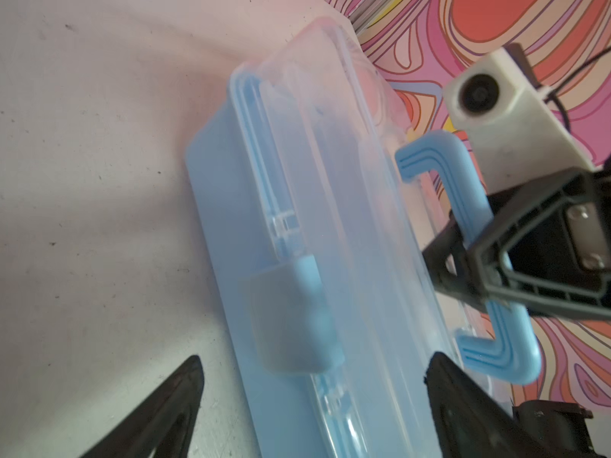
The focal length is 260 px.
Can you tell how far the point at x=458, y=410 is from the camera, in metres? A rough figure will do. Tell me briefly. The depth of the point at x=458, y=410 is 0.07 m.
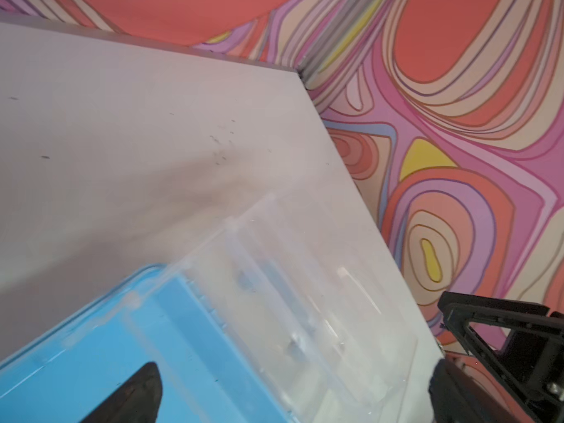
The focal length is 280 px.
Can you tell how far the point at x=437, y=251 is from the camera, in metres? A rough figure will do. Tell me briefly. The depth of the point at x=437, y=251 is 0.59 m.
